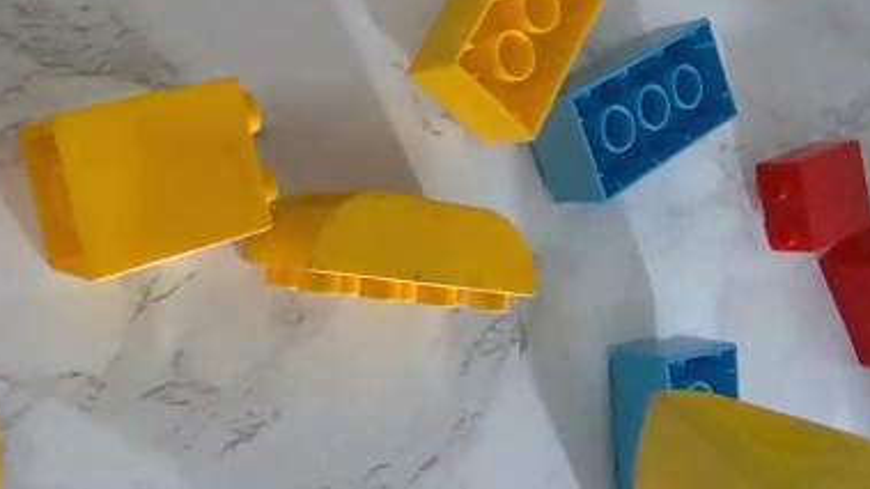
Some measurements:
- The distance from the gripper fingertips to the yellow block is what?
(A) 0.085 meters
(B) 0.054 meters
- (A)
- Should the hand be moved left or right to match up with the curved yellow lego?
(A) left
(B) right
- (B)
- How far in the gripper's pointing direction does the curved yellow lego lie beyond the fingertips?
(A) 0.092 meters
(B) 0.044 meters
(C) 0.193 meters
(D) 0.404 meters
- (A)
